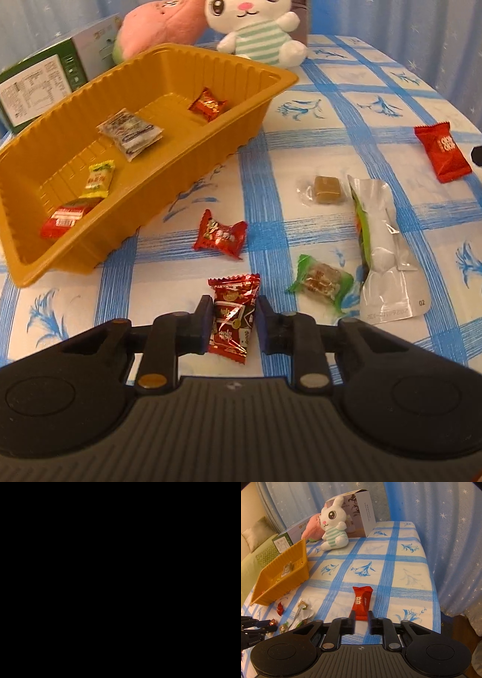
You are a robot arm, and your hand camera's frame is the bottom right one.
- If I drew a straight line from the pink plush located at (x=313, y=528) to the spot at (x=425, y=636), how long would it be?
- Approx. 54.6 cm
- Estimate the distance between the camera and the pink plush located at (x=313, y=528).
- Approx. 43.6 cm
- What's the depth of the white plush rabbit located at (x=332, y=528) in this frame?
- Approx. 33.3 cm
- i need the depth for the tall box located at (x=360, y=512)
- Approx. 33.4 cm
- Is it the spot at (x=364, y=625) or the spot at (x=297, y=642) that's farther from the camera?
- The spot at (x=364, y=625)
